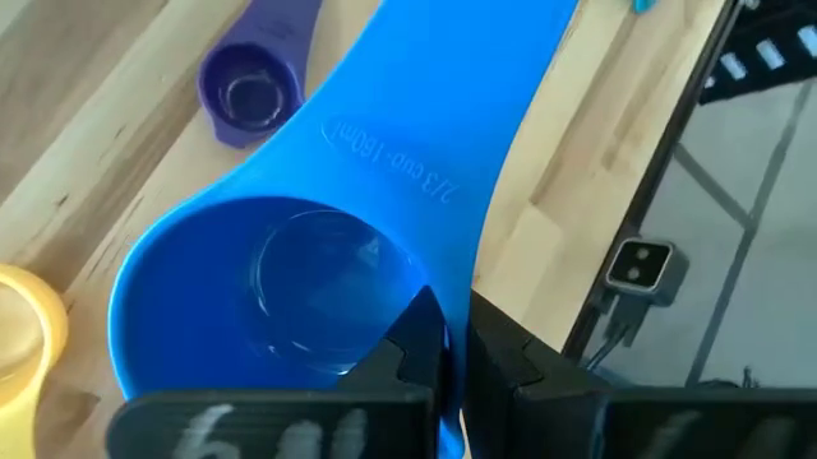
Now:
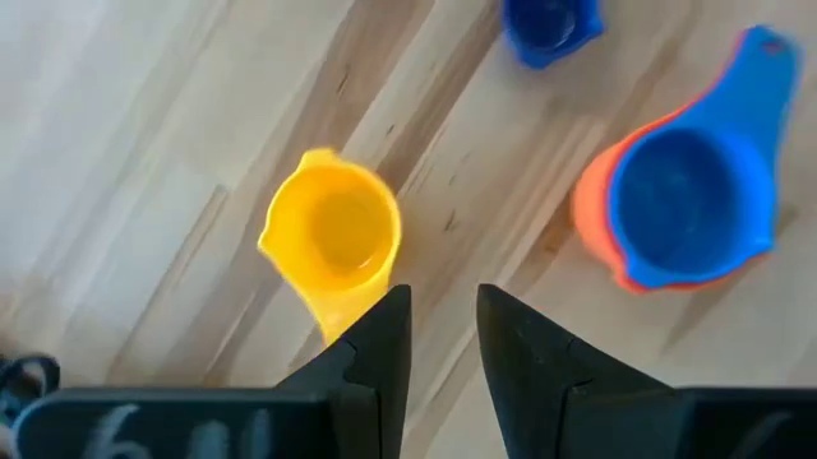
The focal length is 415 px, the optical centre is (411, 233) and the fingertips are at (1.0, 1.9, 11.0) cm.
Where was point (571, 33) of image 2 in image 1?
[278, 113]
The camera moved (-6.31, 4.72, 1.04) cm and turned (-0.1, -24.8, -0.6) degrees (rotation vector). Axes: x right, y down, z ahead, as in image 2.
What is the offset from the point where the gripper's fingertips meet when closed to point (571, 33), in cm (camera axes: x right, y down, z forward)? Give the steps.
In image 1: (278, 113)
Lens distortion: small
With the camera's turn undone = (278, 113) rotated by (0.1, 24.8, 0.6) degrees = (463, 117)
Parallax in x = 463 - 571 = -108 px
Pixels from centre = 463 - 411 = 52 px
Depth = (focal length · move right - pixels from centre · move ahead) / parallax = (415 · (-6.31) - 52 · 1.04) / (-108) = (-2618.65 - 54.08) / (-108) = -2672.73 / (-108) = 24.7 cm
Right of the camera = (x - centre x) · depth / focal length = (571 - 411) · 24.7 / 415 = 9.5 cm
Down from the camera = (y - centre y) · depth / focal length = (33 - 233) · 24.7 / 415 = -11.9 cm
Offset = (right, down, depth) - fingertips = (9.5, -11.9, 24.7) - (1.0, 1.9, 11.0) = (8.5, -13.8, 13.7) cm
If I closed now, would that point be between the fingertips? no
